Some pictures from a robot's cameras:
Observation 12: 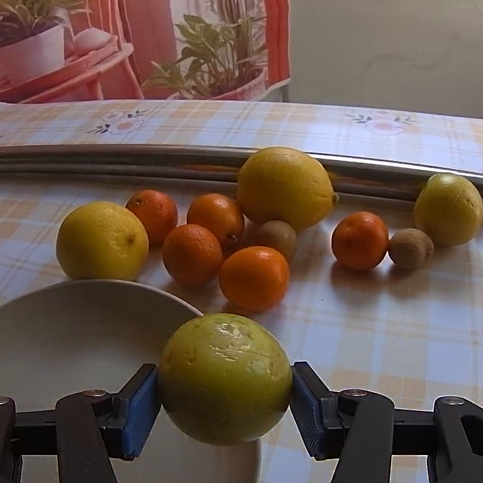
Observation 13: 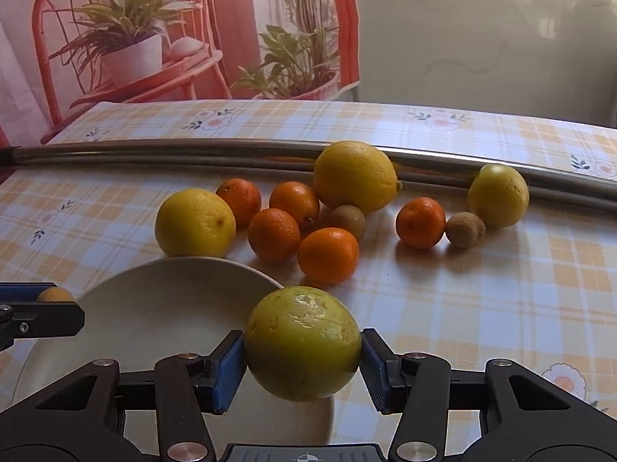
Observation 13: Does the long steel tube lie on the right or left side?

right

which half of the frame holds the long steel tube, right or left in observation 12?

right

